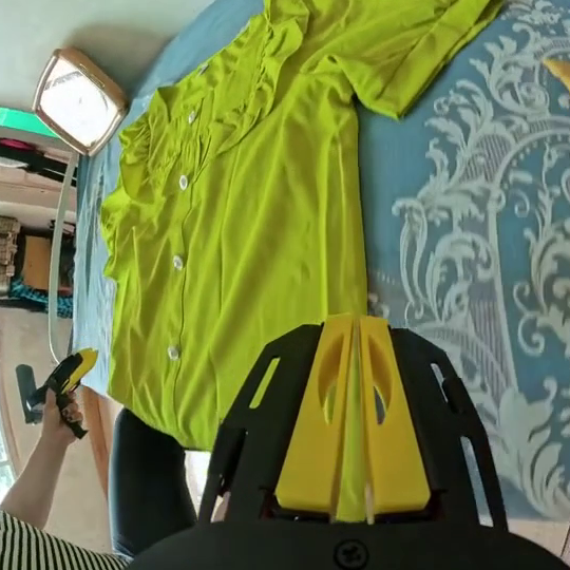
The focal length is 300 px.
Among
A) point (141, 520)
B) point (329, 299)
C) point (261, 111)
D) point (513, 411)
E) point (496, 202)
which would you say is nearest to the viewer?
point (513, 411)

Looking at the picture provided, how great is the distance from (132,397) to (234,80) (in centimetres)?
55.3

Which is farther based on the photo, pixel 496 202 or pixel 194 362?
pixel 194 362

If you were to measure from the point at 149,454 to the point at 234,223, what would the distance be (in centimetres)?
48.5

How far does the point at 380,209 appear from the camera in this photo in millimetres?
229

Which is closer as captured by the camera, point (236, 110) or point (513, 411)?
point (513, 411)

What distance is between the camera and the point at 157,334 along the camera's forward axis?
466mm

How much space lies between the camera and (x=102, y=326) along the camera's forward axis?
694 millimetres

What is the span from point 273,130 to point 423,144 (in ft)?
0.595

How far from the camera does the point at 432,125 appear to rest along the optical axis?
205mm

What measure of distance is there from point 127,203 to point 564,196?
692 millimetres

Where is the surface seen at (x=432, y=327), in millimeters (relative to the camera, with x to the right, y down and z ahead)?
(102, 28, 188)

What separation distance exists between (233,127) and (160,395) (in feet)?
1.316

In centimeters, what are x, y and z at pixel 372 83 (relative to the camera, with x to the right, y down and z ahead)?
(6.6, -17.9, 22.4)

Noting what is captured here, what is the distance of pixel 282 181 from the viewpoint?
298 mm

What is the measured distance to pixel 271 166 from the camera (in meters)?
0.311

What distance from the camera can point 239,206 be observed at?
347mm

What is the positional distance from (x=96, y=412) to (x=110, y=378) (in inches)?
109.72

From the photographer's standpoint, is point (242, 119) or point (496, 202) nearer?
point (496, 202)

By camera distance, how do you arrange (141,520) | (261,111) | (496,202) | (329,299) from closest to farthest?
1. (496,202)
2. (329,299)
3. (261,111)
4. (141,520)

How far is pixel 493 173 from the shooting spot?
170mm

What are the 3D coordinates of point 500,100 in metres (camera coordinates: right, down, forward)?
(0.155, -0.152, 0.167)

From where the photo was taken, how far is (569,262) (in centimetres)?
13.0
